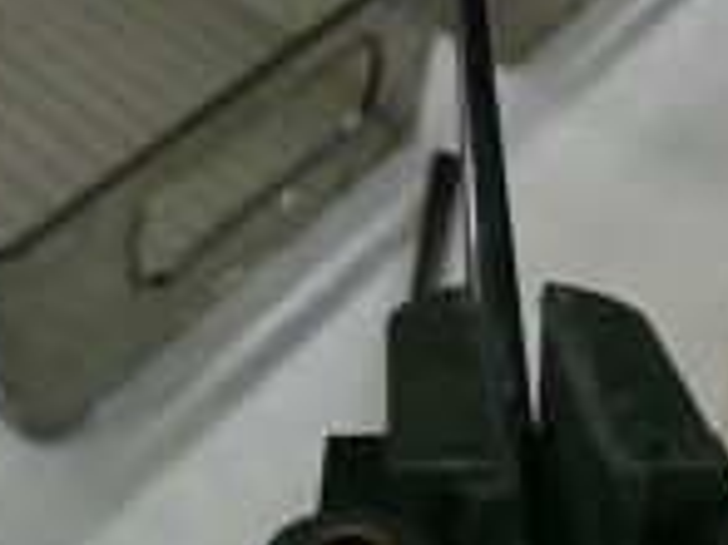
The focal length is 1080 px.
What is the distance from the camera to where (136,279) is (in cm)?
24.4

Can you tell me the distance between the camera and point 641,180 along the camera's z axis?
1.076ft

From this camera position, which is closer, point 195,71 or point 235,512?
point 235,512

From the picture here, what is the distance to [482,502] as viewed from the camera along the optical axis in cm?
7.6

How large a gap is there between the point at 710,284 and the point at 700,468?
24.5 centimetres

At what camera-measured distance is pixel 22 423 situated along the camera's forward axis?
256 millimetres

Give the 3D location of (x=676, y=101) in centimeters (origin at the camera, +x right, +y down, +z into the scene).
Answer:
(10.3, -5.6, 34.9)

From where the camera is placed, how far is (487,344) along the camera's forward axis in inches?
3.73

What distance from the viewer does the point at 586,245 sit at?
31.2 centimetres

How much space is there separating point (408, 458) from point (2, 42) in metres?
0.29

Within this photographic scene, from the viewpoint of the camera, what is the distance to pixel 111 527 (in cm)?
25.2

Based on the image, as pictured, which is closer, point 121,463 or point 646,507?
point 646,507

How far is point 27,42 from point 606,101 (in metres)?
0.18

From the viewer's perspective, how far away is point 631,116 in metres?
0.34

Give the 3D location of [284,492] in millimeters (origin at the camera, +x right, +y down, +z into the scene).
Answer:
(-19, 53, 260)

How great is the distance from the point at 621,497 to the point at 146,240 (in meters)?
0.18

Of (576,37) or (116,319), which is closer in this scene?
(116,319)

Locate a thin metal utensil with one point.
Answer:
(477, 76)
